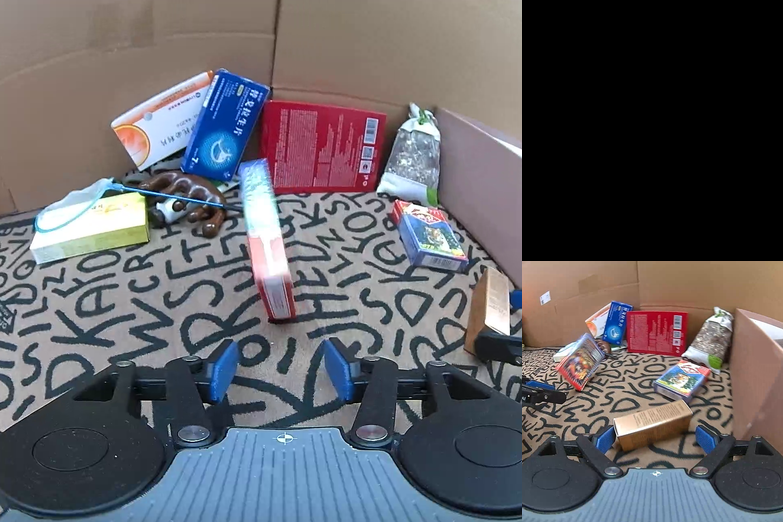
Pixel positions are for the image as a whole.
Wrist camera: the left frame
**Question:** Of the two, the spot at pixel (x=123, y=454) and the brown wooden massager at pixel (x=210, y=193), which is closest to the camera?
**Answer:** Closer: the spot at pixel (x=123, y=454)

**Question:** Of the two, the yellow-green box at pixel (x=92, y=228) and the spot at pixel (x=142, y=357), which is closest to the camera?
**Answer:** Closer: the spot at pixel (x=142, y=357)

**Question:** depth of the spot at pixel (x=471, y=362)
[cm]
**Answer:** About 16.7cm from the camera.

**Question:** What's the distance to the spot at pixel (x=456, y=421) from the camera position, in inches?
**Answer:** Depth: 2.1in.

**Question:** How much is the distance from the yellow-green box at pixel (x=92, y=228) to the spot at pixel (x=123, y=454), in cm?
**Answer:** ~23.7cm

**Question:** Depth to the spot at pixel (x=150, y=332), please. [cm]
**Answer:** 18.7cm or so.

